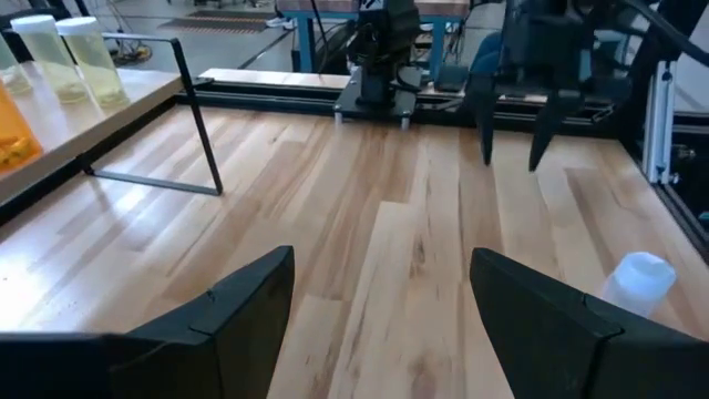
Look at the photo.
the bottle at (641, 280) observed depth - 25.5 cm
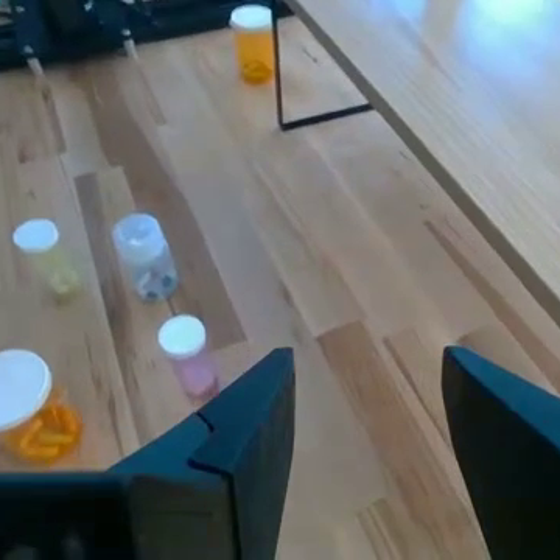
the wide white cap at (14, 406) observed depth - 25.7 cm
